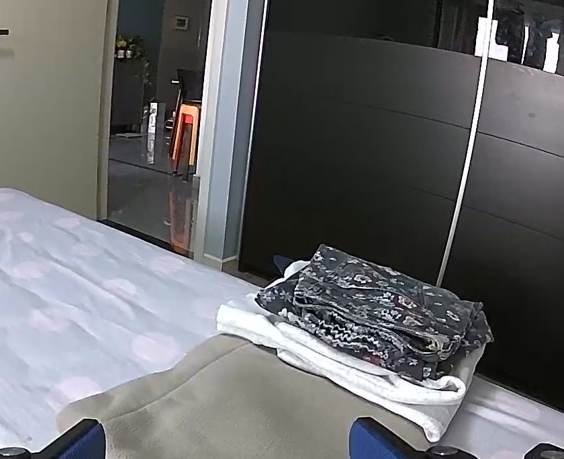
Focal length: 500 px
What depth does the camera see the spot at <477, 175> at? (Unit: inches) 62.1 in or so.
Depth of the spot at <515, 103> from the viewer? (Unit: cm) Approximately 146.6 cm.
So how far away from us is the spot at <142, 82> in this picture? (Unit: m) Depth: 4.528 m.
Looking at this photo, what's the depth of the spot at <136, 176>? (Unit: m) Roughly 3.544 m from the viewpoint.
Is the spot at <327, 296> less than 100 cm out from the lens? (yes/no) yes
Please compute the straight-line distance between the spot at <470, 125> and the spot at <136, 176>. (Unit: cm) Estimated: 260.3 cm.
